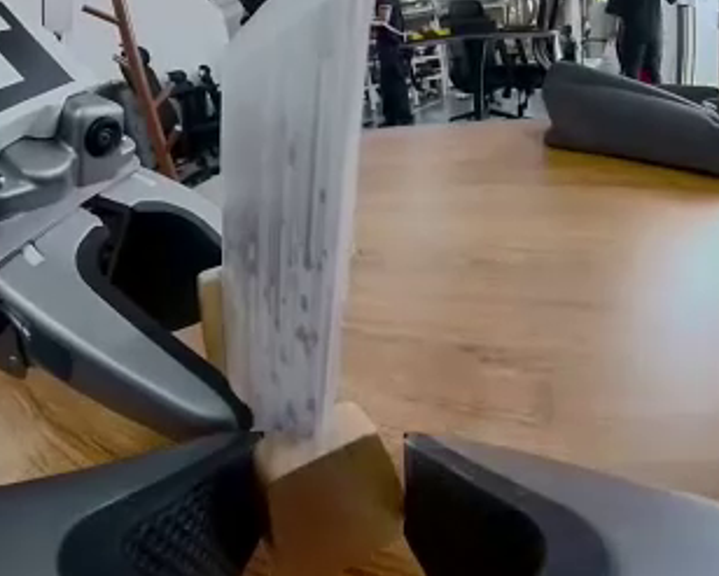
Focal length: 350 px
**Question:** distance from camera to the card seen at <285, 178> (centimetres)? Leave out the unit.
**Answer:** 7.5

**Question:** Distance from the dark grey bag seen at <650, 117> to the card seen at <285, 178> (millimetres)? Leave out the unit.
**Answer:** 539

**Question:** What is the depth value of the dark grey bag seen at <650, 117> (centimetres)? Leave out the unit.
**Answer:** 36.8

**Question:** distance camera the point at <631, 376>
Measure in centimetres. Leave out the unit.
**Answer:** 15.1

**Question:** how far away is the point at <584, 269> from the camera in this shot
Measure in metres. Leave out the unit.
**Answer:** 0.230

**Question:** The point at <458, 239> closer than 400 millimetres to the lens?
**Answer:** yes

